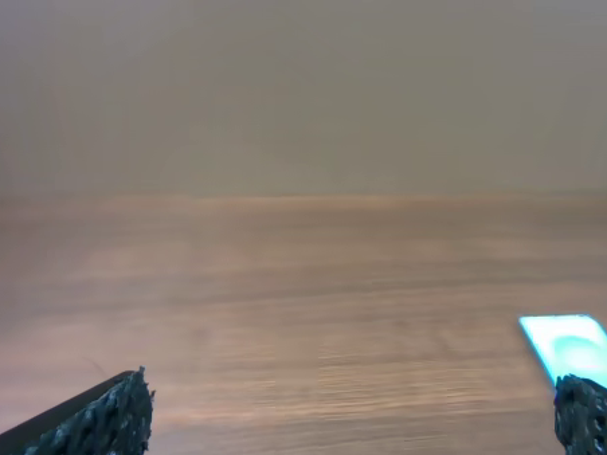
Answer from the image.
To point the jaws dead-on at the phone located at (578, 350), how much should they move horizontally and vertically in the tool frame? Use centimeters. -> You'd move 17.5 centimeters to the right and 16.1 centimeters down.
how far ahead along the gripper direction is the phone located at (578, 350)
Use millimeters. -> It's 206 millimeters.
